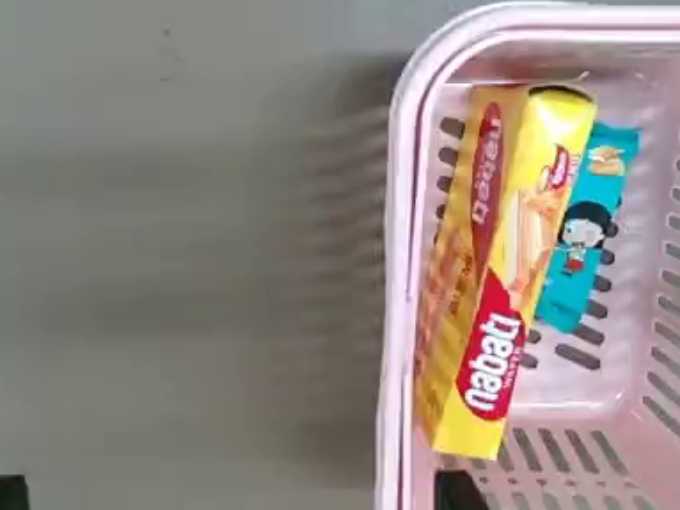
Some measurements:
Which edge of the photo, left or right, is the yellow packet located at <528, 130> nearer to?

right

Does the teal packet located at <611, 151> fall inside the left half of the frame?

no

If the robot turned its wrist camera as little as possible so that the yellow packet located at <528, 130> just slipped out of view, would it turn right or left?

left

